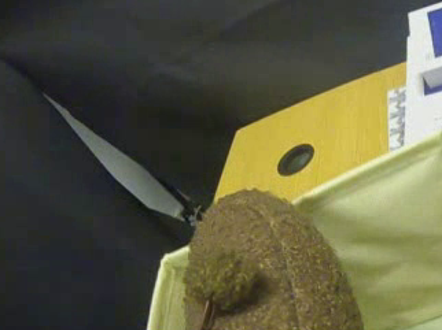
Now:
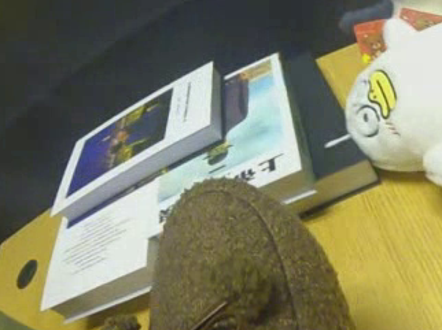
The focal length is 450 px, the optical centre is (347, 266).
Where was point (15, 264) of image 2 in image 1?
[274, 149]
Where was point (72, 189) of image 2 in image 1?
[438, 52]
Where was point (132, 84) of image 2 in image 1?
out of view
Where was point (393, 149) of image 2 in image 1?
out of view
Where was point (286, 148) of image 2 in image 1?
out of view
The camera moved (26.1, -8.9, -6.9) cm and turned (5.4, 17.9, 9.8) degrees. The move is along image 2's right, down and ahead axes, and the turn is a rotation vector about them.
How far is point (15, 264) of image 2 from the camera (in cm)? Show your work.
Same point in image 1: (274, 149)
Lens distortion: too large to triangulate
Estimated depth ≈ 63.0 cm
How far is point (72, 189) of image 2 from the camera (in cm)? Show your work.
Same point in image 1: (438, 52)
Lens distortion: too large to triangulate
Estimated depth ≈ 46.1 cm
